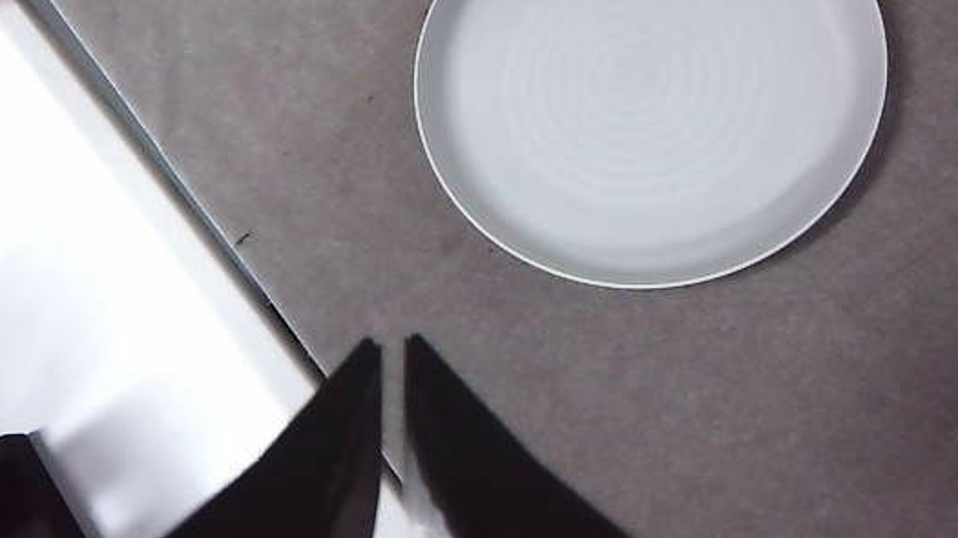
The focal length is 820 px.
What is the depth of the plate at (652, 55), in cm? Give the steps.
True span ≈ 18.6 cm
Edge pixels: (415, 74), (885, 74)
Apparent span = 885 − 415 = 470 px
Depth = focal length × true span / apparent span = 820 × 18.6 / 470 = 32.5 cm
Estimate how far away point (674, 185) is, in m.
0.337
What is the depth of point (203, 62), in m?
0.429
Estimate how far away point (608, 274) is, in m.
0.330
